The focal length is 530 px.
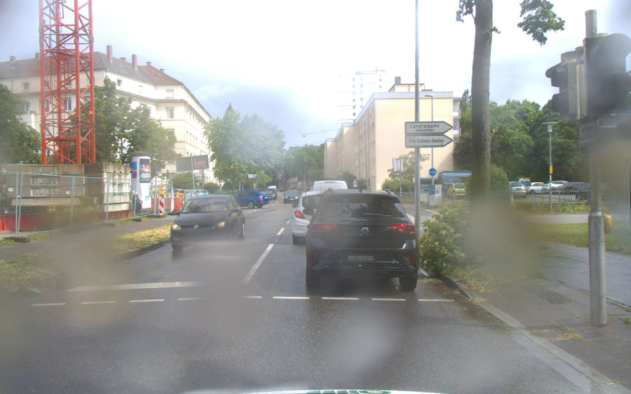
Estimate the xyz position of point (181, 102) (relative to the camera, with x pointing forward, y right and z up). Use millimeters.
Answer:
(76159, -19961, 12554)

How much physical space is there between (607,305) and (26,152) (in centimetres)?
4600

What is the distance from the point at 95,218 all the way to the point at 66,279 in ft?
59.8

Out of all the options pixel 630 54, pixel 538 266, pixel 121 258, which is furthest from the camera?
pixel 121 258

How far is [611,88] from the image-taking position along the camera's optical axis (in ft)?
17.9

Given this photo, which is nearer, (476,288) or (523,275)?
(476,288)

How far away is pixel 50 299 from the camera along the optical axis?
8291 millimetres

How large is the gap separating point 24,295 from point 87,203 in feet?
64.0

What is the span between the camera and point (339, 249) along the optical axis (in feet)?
25.8

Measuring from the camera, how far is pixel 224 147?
6466 cm

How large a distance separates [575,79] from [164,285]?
6879mm

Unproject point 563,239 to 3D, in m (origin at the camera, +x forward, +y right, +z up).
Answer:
(13.81, 6.33, -1.13)

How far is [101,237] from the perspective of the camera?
1729 cm

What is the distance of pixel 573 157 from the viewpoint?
76.7 metres

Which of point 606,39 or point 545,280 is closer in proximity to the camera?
point 606,39

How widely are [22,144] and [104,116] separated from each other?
11356 mm

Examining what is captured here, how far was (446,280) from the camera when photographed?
9.30 metres

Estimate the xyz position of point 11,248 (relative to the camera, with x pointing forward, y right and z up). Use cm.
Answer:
(1425, -829, -139)

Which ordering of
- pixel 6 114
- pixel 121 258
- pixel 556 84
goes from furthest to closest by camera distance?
pixel 6 114 > pixel 121 258 > pixel 556 84

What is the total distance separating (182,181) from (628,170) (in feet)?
209

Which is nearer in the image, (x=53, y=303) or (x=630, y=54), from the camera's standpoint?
(x=630, y=54)

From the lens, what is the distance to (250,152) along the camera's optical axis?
64.4 metres

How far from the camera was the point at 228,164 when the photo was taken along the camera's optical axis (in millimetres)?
64714
